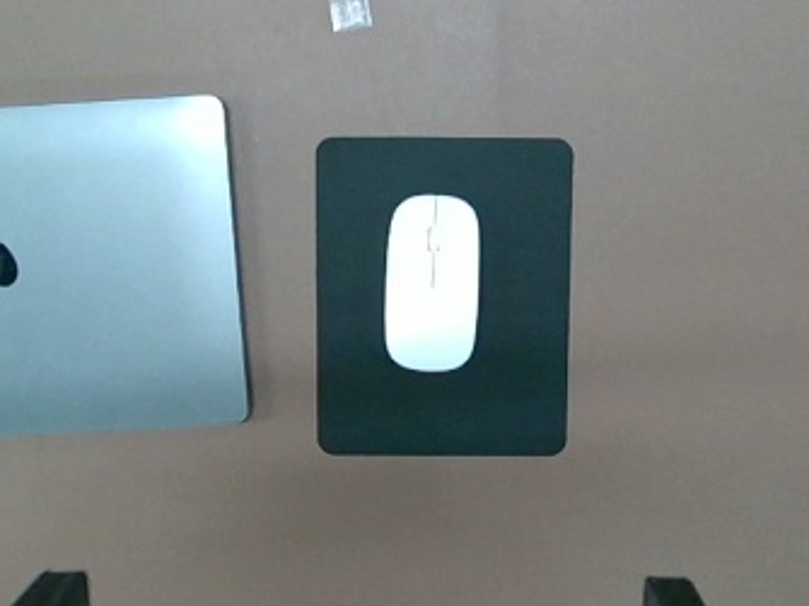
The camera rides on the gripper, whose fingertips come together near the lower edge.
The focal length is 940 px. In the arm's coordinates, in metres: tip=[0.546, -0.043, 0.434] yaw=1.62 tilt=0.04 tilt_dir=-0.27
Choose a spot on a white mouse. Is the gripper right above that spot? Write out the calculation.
White mouse: pixel (433, 228)
Where the gripper would land: (421, 252)
Error right in the picture ≈ 0.008 m
Error up in the picture ≈ 0.015 m
Picture right, in the arm's axes = (cos(yaw), sin(yaw)) = (cos(1.62), sin(1.62)) = (-0.049, 0.999)
Picture up, in the arm's axes = (-sin(yaw), cos(yaw)) = (-0.999, -0.049)
Move = error right × picture right + error up × picture up = 0.008 × (-0.049, 0.999) + 0.015 × (-0.999, -0.049) = (-0.015, 0.007) m
Goal = tip + move = (0.546, -0.043) + (-0.015, 0.007) = (0.531, -0.036) m
Distance to move = √((-0.015)² + 0.007²) = 0.017 m
Lined up (within 0.02 m)? 0.017 < 0.02, so yes
